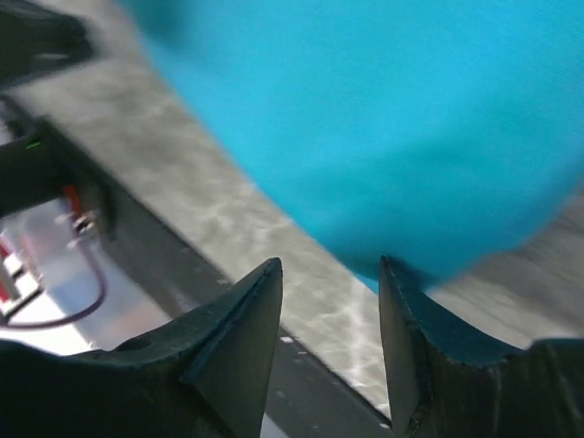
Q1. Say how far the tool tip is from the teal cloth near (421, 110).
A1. 7 centimetres

